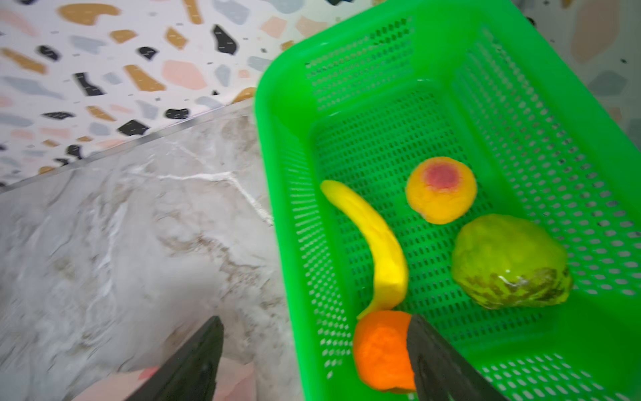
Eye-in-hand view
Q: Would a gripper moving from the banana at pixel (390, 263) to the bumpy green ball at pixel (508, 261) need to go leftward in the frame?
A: no
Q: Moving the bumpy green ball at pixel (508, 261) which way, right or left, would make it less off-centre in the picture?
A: left
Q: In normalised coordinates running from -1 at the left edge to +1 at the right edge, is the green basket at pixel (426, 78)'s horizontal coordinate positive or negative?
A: positive
